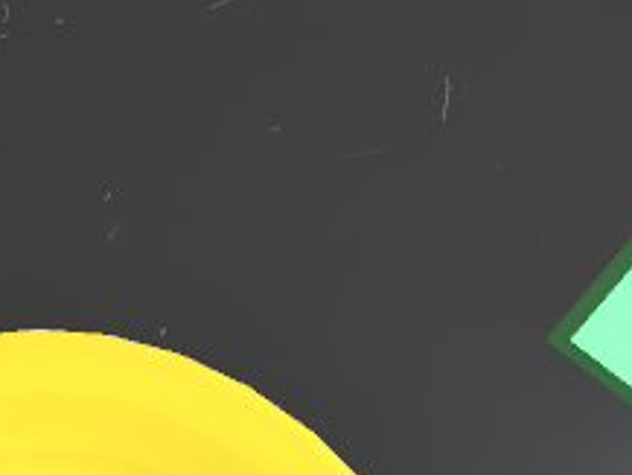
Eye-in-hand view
A string stretched from the point at (313, 65) to the point at (385, 21) would measure 2 centimetres.
From where the picture was taken, the point at (385, 21) is about 22 centimetres away.
The direct distance between the point at (16, 56) and the point at (184, 281) works out to 7 centimetres.
From where the picture was taken, the point at (39, 333) is about 20 centimetres away.
